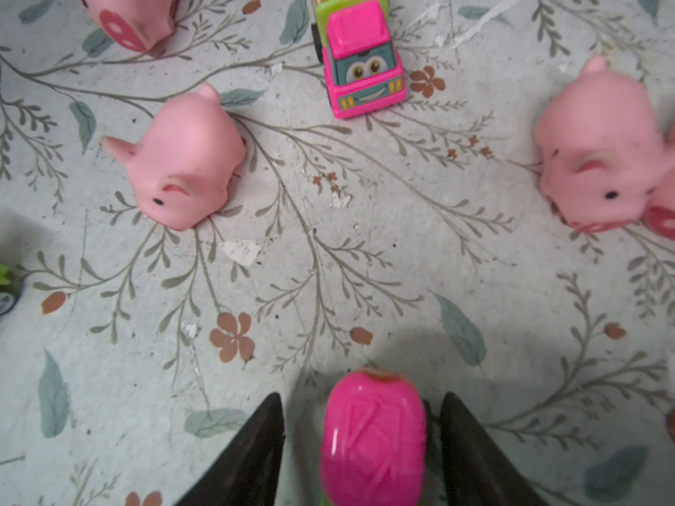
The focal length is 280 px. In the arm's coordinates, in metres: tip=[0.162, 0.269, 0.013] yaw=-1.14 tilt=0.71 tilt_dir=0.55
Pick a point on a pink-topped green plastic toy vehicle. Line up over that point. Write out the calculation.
Pink-topped green plastic toy vehicle: pixel (375, 431)
Where the gripper would land: (359, 408)
Gap right in the image ≈ 0.006 m
Gap up in the image ≈ 0.001 m
Image right, in the arm's axes = (cos(yaw), sin(yaw)) = (cos(-1.14), sin(-1.14)) = (0.418, -0.909)
Image up, in the arm's axes = (-sin(yaw), cos(yaw)) = (0.909, 0.418)
Move = gap right × image right + gap up × image up = 0.006 × (0.418, -0.909) + 0.001 × (0.909, 0.418) = (0.003, -0.005) m
Target = tip + move = (0.162, 0.269) + (0.003, -0.005) = (0.165, 0.264) m
Length of the move = √(0.003² + (-0.005)²) = 0.006 m
Already lined up (within 0.02 m)? 0.006 < 0.02, so yes
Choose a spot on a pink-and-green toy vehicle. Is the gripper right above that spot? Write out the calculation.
Pink-and-green toy vehicle: pixel (358, 55)
Where the gripper would land: (359, 408)
Gap right in the image ≈ 0.002 m
Gap up in the image ≈ 0.109 m
Image right, in the arm's axes = (cos(yaw), sin(yaw)) = (cos(-1.14), sin(-1.14)) = (0.418, -0.909)
Image up, in the arm's axes = (-sin(yaw), cos(yaw)) = (0.909, 0.418)
Move = gap right × image right + gap up × image up = 0.002 × (0.418, -0.909) + 0.109 × (0.909, 0.418) = (0.100, 0.044) m
Target = tip + move = (0.162, 0.269) + (0.100, 0.044) = (0.262, 0.313) m
Length of the move = √(0.100² + 0.044²) = 0.109 m
Lined up (within 0.02 m)? 0.109 ≥ 0.02, so no
